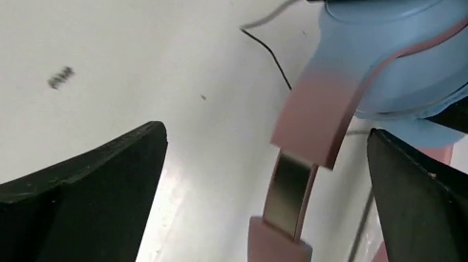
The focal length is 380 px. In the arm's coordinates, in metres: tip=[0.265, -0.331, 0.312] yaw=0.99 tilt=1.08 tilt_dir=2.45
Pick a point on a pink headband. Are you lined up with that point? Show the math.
Pink headband: at (323, 102)
Where the gripper would land if lowered straight down: (264, 133)
Gap right in the picture: about 0.017 m
Gap up in the picture: about 0.010 m
Picture right, in the arm's axes = (cos(yaw), sin(yaw)) = (cos(0.99), sin(0.99)) = (0.549, 0.836)
Picture up, in the arm's axes = (-sin(yaw), cos(yaw)) = (-0.836, 0.549)
Move = gap right * picture right + gap up * picture up = 0.017 * (0.549, 0.836) + 0.010 * (-0.836, 0.549) = (0.001, 0.020) m
Target = tip + move = (0.265, -0.331) + (0.001, 0.020) = (0.266, -0.311) m
Distance to move = sqrt(0.001^2 + 0.020^2) = 0.02002 m
Lined up (within 0.02 m)? 0.02002 >= 0.02, so no
